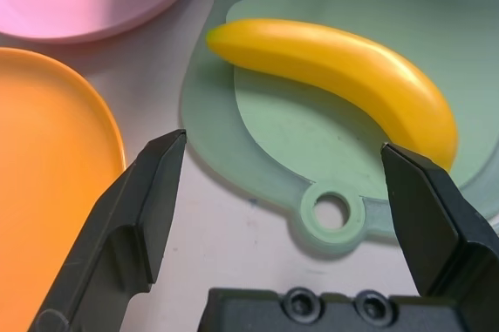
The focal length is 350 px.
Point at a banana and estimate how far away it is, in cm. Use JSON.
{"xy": [338, 61], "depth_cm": 19.9}
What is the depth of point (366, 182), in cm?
20.1
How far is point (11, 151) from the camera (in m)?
0.217
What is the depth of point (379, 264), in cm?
18.8
